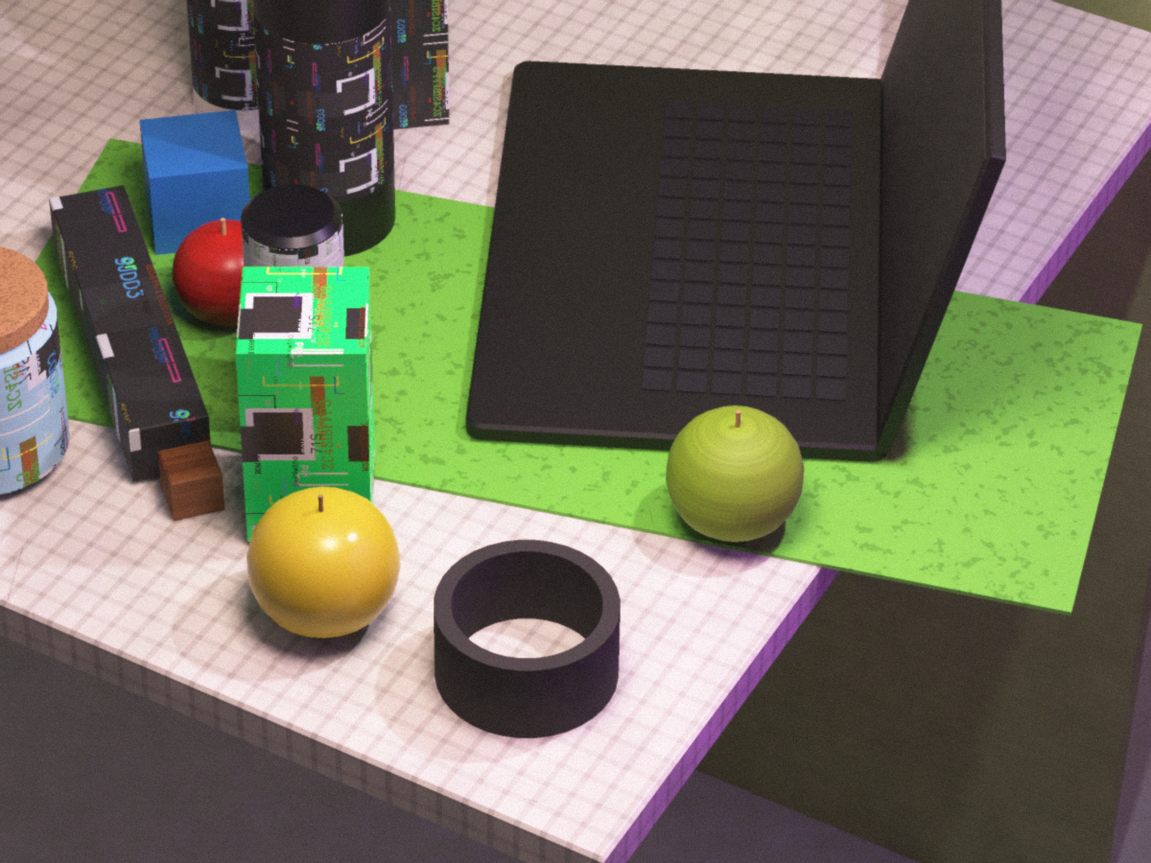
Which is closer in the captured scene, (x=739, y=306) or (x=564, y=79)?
(x=739, y=306)

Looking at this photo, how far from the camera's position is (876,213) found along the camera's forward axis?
213.3cm

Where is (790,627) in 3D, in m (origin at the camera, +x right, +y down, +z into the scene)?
(0.112, 0.102, 1.924)

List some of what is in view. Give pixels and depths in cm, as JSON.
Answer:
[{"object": "box", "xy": [304, 384], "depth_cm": 186.5}]

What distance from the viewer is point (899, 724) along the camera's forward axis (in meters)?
2.837

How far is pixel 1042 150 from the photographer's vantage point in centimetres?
220.4

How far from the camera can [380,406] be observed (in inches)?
79.54

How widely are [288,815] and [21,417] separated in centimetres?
107.1

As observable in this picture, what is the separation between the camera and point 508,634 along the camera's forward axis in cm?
189.4

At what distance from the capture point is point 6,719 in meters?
3.025

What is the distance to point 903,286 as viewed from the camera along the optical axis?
2.005m

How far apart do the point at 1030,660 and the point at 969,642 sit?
4.9 centimetres

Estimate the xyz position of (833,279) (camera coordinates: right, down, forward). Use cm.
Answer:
(14.5, -8.6, 208.6)

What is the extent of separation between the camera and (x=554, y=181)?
7.058 ft

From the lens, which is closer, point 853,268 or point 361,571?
point 361,571

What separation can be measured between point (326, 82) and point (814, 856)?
108.7 centimetres

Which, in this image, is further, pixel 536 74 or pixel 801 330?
pixel 536 74

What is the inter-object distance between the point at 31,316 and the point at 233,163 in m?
0.226
